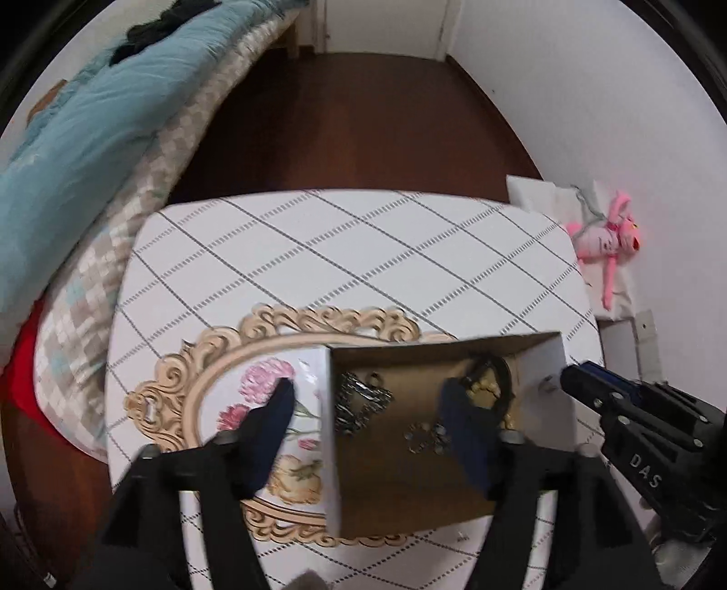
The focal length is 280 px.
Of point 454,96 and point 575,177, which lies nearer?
point 575,177

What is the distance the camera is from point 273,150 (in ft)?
2.906

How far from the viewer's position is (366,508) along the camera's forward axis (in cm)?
16.6

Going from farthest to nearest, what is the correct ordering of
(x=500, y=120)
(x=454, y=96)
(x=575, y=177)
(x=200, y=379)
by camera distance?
(x=454, y=96), (x=500, y=120), (x=575, y=177), (x=200, y=379)

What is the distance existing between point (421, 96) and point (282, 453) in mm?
1561

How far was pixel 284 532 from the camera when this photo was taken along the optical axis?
0.556 ft

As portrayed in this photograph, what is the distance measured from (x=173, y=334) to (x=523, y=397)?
0.329 metres

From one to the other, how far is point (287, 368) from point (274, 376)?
0.043 ft

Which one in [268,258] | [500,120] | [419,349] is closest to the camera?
[419,349]

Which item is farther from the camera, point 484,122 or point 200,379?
point 484,122

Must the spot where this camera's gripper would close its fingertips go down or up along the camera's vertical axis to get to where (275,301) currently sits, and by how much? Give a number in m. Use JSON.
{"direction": "up", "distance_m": 0.041}

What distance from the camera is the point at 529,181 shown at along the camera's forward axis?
0.649 metres

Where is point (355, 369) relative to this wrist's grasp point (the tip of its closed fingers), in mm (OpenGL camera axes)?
(-8, -13, -86)

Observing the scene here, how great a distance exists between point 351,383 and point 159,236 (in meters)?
0.271

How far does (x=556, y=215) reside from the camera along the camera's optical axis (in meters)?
0.628

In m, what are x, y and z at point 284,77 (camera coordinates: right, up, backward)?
(-0.461, 1.302, -1.114)

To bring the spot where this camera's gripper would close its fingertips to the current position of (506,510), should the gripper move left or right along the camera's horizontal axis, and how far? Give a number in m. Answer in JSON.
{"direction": "right", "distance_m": 0.033}

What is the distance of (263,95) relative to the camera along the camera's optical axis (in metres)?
1.030

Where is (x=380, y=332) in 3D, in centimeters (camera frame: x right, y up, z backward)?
(1.2, -2.1, -23.5)

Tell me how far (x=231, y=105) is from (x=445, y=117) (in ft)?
3.431

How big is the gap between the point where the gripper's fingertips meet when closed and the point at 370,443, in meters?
0.101

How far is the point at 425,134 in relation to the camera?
0.990 m

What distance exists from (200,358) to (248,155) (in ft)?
3.120

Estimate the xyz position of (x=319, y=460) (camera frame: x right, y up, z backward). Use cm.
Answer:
(-3.7, -12.1, -19.5)

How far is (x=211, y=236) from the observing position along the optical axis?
253 millimetres

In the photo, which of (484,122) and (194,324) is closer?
(194,324)

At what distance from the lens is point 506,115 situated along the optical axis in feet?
3.210
